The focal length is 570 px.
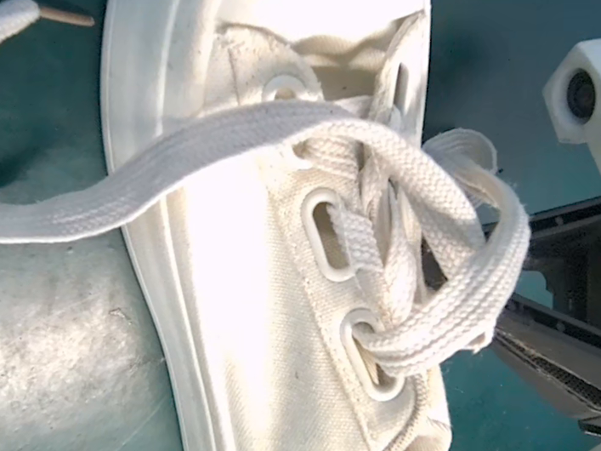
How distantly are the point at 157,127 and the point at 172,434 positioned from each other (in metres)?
0.12

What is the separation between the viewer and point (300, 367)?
0.16 m

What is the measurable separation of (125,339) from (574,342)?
14.6cm

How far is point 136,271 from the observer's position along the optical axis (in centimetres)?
19.2

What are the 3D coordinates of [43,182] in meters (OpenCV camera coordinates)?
(-0.076, -0.012, 0.166)

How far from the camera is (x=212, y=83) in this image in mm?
142

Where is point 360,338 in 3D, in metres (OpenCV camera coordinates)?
(0.016, 0.028, 0.154)

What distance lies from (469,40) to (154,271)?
6.60 inches

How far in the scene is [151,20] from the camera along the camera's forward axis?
14.3 centimetres

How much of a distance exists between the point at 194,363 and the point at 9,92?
0.302 feet

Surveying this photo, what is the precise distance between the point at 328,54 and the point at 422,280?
2.55 inches

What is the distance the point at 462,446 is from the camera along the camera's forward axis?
362 millimetres

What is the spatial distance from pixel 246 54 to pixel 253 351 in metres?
0.08

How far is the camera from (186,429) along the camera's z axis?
21.4cm

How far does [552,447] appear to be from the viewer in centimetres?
44.4

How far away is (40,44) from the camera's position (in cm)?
15.5

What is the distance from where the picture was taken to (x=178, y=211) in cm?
15.4

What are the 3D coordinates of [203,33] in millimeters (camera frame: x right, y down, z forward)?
(-24, -43, 138)
